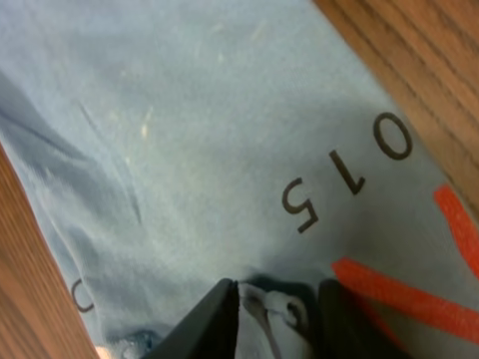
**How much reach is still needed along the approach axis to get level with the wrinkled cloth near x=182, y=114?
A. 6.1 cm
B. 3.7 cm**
B

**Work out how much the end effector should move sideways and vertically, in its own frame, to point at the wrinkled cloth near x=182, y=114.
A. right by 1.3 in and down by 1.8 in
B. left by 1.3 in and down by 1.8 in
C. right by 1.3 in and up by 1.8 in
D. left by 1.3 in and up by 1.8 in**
D

